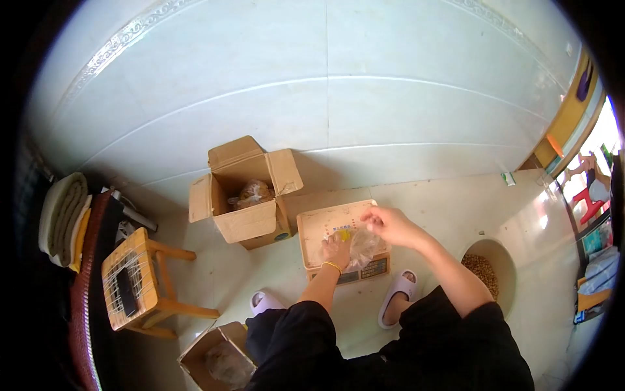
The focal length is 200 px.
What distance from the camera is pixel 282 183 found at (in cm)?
62.5

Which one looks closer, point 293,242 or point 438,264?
point 438,264

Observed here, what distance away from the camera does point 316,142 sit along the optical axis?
70.8 cm

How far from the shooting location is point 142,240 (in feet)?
1.57

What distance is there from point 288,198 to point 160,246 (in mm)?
632

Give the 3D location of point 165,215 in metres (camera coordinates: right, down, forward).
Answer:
(-0.905, 0.087, 0.930)

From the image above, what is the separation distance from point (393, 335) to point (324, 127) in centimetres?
84.7

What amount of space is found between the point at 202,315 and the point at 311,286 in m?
0.55

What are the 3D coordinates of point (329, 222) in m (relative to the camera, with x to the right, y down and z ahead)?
(0.043, 0.085, 0.780)

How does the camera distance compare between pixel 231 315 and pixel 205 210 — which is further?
pixel 231 315

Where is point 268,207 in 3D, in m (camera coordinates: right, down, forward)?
(-0.153, 0.020, 0.598)

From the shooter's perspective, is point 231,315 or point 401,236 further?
point 231,315

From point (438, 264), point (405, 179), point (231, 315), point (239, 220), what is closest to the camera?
point (438, 264)

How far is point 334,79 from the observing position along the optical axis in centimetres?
49.4

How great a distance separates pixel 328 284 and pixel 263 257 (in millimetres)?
502

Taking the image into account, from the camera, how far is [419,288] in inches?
27.89

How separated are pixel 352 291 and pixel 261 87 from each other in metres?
0.78

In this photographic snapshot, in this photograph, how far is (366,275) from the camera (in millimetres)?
743

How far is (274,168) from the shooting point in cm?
64.7

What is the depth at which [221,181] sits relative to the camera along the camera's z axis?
78.1 centimetres

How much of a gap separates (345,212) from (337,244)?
24.4cm

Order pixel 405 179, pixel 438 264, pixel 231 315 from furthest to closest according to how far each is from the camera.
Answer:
pixel 405 179 > pixel 231 315 > pixel 438 264

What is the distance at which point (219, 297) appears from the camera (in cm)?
73.3
